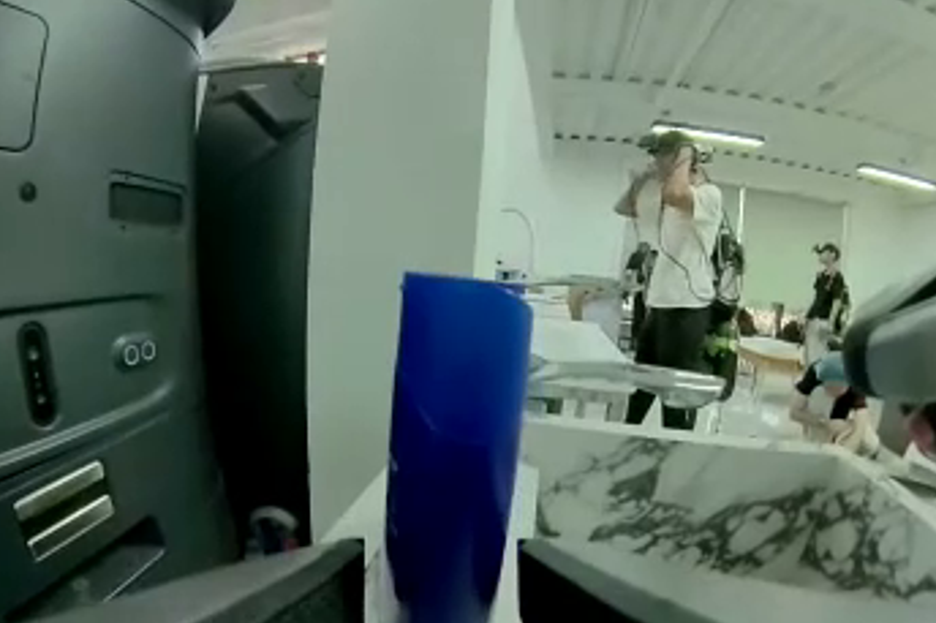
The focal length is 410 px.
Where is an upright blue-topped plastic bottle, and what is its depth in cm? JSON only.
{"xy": [458, 466], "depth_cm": 9.4}
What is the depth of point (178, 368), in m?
0.457
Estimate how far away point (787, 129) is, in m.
3.128
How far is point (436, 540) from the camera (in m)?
0.096
